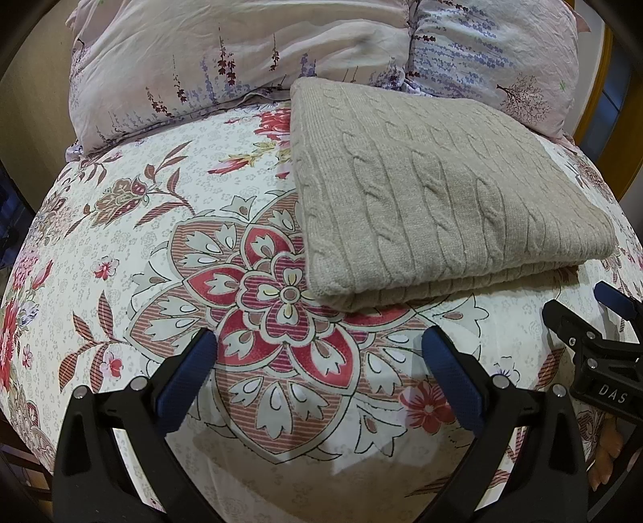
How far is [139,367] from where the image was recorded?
9.9cm

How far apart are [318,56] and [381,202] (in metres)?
0.24

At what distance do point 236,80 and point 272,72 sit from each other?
4.3 cm

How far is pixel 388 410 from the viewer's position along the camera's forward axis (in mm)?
92

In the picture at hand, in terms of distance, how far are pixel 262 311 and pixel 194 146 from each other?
19.6 centimetres

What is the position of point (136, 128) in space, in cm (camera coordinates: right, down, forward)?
(-25.6, -18.6, 23.3)

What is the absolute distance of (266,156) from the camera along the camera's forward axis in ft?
0.60

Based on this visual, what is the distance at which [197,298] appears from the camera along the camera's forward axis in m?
0.12

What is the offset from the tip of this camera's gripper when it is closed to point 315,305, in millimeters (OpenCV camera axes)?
(-2, -14, -12)

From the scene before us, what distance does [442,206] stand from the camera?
0.10 meters

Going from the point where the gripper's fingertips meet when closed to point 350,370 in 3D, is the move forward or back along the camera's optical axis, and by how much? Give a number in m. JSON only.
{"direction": "back", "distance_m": 0.028}

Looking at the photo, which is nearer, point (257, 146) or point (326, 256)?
point (326, 256)

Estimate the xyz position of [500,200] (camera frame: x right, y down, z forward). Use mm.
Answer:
(86, -30, 92)

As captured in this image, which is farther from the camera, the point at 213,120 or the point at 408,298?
the point at 213,120

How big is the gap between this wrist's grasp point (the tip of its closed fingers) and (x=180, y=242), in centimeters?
10.3

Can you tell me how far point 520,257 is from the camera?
97 mm

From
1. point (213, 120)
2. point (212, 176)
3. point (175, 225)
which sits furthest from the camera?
point (213, 120)

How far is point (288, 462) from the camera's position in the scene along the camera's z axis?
8.0 cm

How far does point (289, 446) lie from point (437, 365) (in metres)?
0.07

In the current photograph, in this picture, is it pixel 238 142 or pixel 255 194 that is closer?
pixel 255 194

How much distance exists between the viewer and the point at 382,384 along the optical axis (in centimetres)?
9.8

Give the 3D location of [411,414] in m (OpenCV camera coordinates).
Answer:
(0.041, 0.067, 0.090)

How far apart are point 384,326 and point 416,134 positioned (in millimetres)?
104

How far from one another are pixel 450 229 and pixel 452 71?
0.33m

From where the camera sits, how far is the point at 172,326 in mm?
112

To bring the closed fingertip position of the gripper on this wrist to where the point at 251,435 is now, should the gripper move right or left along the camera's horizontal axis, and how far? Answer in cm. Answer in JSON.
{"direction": "left", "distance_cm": 3.0}

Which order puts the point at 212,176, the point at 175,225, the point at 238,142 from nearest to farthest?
1. the point at 175,225
2. the point at 212,176
3. the point at 238,142
